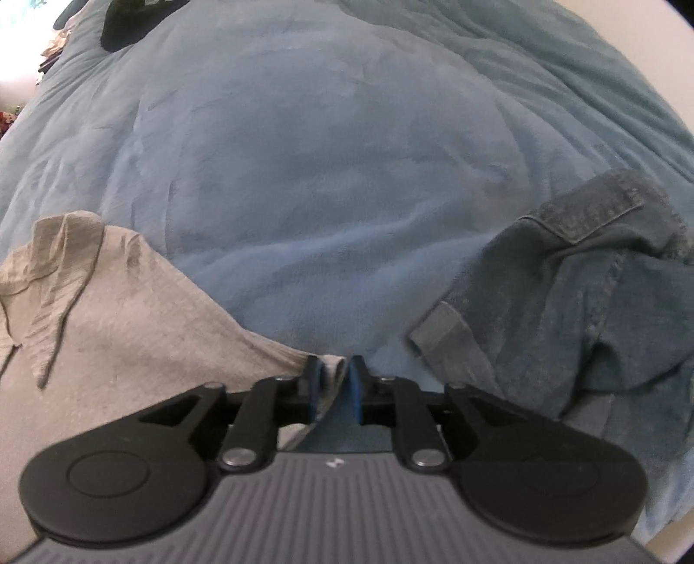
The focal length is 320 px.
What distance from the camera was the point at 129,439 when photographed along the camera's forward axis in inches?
2.45

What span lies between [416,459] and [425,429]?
14mm

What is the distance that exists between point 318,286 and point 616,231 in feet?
0.772

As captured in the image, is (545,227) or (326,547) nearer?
(326,547)

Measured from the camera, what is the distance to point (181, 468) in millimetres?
57

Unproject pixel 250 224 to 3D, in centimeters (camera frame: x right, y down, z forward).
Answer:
(-7.0, -5.0, 23.7)

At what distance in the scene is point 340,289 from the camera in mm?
211

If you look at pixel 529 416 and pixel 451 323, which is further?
pixel 451 323

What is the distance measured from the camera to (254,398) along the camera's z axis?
0.312ft

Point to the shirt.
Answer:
[113,313]

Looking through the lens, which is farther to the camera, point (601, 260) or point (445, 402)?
point (601, 260)

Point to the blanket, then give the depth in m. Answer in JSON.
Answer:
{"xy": [325, 173], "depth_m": 0.251}

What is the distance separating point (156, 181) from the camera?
0.260 m

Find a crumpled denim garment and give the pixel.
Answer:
[585, 313]

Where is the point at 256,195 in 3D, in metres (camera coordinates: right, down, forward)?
(-0.069, -0.077, 0.246)

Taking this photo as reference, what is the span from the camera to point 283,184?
24.9 cm

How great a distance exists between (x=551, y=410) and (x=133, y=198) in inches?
15.36

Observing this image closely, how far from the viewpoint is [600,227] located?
0.188 metres

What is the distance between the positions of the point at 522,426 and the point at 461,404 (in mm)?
21

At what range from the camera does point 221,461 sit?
6.3 centimetres
